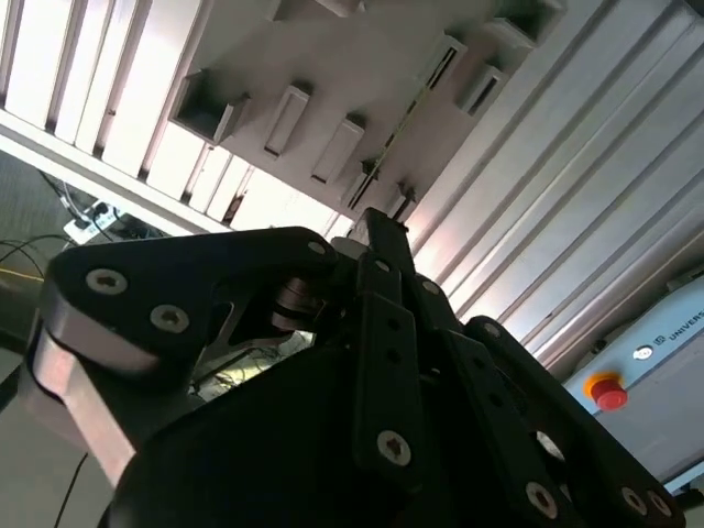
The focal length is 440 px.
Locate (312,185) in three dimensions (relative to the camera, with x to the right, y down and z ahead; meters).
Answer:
(-0.031, -0.062, 0.362)

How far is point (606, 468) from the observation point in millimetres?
88

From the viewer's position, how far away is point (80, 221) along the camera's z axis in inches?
50.22

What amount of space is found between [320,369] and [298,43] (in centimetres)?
28.8

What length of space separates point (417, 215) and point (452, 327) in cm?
27.2

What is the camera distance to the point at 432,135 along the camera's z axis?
0.340 metres

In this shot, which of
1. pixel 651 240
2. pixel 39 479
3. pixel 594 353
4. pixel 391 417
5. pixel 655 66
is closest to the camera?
pixel 391 417

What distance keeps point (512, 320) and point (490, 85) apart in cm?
23.5

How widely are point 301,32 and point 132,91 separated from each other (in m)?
0.143

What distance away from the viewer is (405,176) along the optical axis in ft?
1.172

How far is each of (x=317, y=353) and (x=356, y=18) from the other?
0.283m

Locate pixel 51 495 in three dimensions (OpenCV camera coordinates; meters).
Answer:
(-0.925, 0.727, 1.333)

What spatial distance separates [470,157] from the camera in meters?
0.354

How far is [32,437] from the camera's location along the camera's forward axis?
1.390 meters

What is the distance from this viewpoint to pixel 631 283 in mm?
407

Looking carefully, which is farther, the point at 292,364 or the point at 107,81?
the point at 107,81

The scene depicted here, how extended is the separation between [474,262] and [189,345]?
361 mm

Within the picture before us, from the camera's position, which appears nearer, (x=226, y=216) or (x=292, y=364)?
(x=292, y=364)

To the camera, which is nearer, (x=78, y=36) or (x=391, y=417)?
(x=391, y=417)

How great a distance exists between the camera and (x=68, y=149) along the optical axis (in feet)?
1.187

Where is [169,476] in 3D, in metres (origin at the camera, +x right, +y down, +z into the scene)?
(-0.023, 0.027, 0.055)

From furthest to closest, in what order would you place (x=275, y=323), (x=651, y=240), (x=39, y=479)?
1. (x=39, y=479)
2. (x=651, y=240)
3. (x=275, y=323)

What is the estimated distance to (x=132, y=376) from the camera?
71 millimetres
